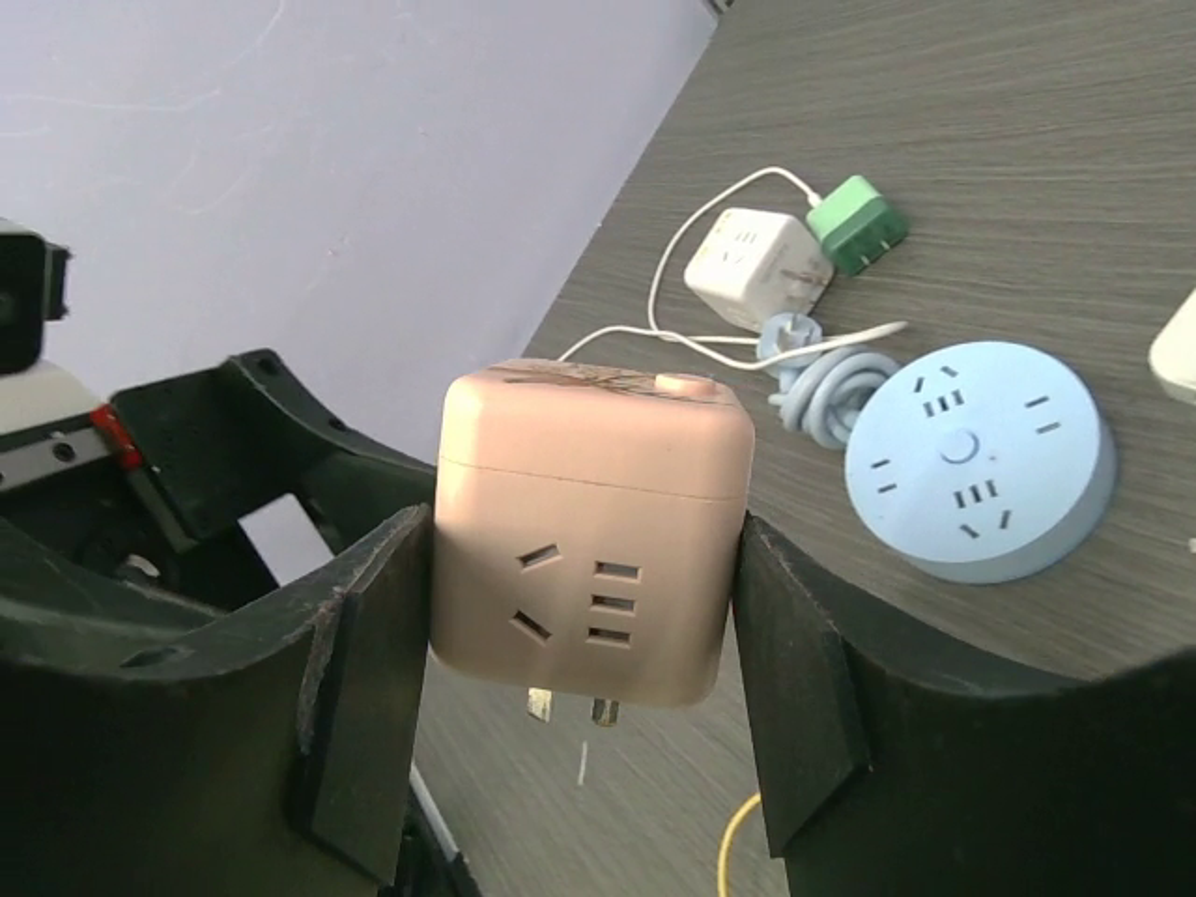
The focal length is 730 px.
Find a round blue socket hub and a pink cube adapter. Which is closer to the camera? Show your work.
Round blue socket hub: pixel (978, 458), depth ≈ 29.3 cm
Pink cube adapter: pixel (589, 531), depth ≈ 13.0 cm
Comparison: 13.0 < 29.3
Answer: pink cube adapter
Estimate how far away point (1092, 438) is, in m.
0.268
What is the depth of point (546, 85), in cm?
68.1
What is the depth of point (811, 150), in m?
0.502
